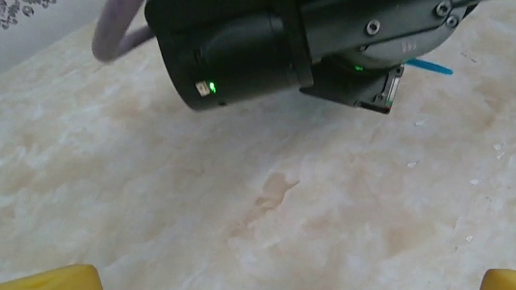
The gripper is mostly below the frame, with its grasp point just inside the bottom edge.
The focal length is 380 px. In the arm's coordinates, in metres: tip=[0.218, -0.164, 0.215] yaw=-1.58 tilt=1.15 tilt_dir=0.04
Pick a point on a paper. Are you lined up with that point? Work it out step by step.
Paper: pixel (429, 66)
Where the gripper would land if it went straight down: below the picture
Error right in the picture: about 0.122 m
Error up in the picture: about 0.260 m
Picture right, in the arm's axes = (cos(yaw), sin(yaw)) = (cos(-1.58), sin(-1.58)) = (-0.009, -1.000)
Picture up, in the arm's axes = (-sin(yaw), cos(yaw)) = (1.000, -0.009)
Move = error right * picture right + error up * picture up = 0.122 * (-0.009, -1.000) + 0.260 * (1.000, -0.009) = (0.259, -0.124) m
New position = tip + move = (0.218, -0.164) + (0.259, -0.124) = (0.477, -0.288) m
Distance to move = sqrt(0.259^2 + (-0.124)^2) = 0.287 m
Lined up (within 0.02 m)? 0.287 >= 0.02, so no
